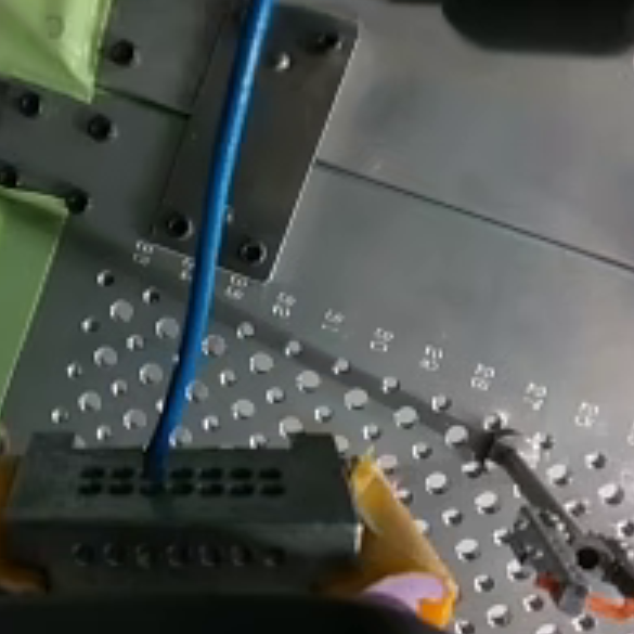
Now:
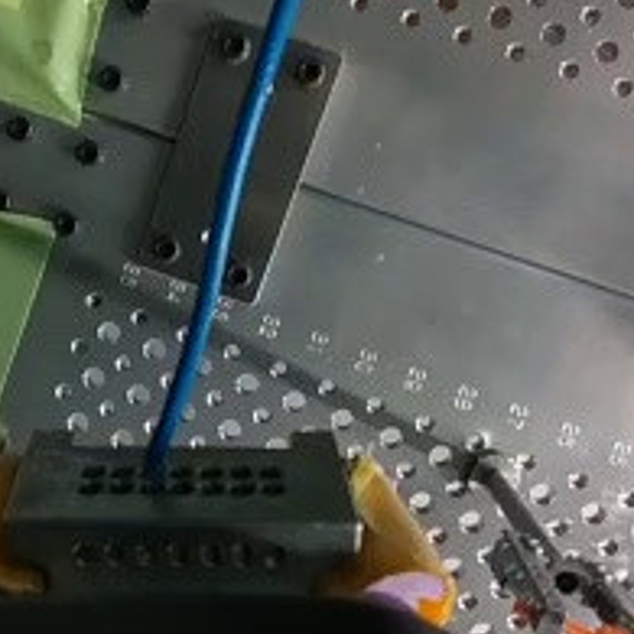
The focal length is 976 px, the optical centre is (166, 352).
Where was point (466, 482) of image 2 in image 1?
[483, 462]
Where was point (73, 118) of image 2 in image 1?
[85, 93]
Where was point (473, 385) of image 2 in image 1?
[490, 364]
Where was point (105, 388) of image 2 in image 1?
[118, 367]
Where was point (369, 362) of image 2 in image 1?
[384, 341]
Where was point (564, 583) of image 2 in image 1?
[585, 559]
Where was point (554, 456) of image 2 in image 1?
[571, 436]
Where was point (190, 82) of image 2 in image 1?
[204, 57]
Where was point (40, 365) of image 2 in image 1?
[52, 345]
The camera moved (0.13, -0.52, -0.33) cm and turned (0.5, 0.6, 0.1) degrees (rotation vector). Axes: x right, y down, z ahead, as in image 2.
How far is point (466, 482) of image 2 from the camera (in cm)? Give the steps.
Same point in image 1: (483, 462)
Lens distortion: small
With the camera's turn undone = (483, 462) rotated by (-0.5, -0.6, -0.1) degrees = (472, 470)
Parallax in y = 470 - 482 = -12 px
Pixels from centre = 470 - 352 = 118 px
Depth = (focal length * move down - pixels from centre * move ahead) / parallax = (976 * (-0.52) - 118 * (-0.33)) / (-12) = (-507.52 - (-38.94)) / (-12) = -468.58 / (-12) = 39.0 cm
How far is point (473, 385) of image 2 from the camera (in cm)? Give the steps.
Same point in image 1: (490, 364)
Lens distortion: small
With the camera's turn undone = (490, 364) rotated by (-0.5, -0.6, -0.1) degrees = (479, 372)
Parallax in y = 372 - 385 = -13 px
Pixels from centre = 372 - 352 = 20 px
Depth = (focal length * move down - pixels from centre * move ahead) / parallax = (976 * (-0.52) - 20 * (-0.33)) / (-13) = (-507.52 - (-6.6)) / (-13) = -500.92 / (-13) = 38.5 cm
